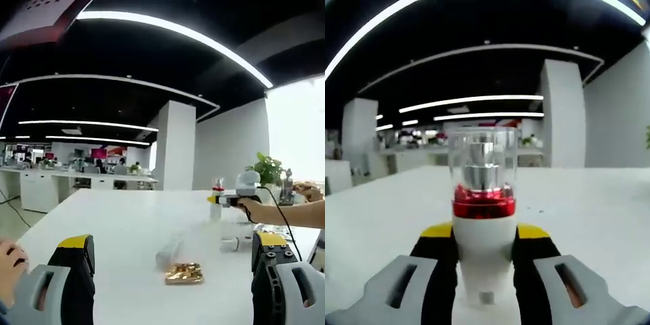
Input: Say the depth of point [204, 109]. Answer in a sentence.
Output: In camera coordinates, point [204, 109] has a depth of 357 centimetres.
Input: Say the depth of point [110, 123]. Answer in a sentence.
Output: In camera coordinates, point [110, 123] has a depth of 457 centimetres.
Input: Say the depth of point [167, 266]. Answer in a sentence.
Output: In camera coordinates, point [167, 266] has a depth of 21 centimetres.
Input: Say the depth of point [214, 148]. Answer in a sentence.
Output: In camera coordinates, point [214, 148] has a depth of 359 centimetres.
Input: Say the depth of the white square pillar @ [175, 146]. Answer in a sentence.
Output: In camera coordinates, the white square pillar @ [175, 146] has a depth of 309 centimetres.
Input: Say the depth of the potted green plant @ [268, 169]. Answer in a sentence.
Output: In camera coordinates, the potted green plant @ [268, 169] has a depth of 86 centimetres.
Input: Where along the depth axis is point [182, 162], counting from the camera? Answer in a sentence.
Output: The estimated depth of point [182, 162] from the camera is 313 centimetres.
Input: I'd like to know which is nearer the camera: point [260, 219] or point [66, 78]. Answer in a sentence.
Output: Of point [260, 219] and point [66, 78], nearest the camera position is point [260, 219].
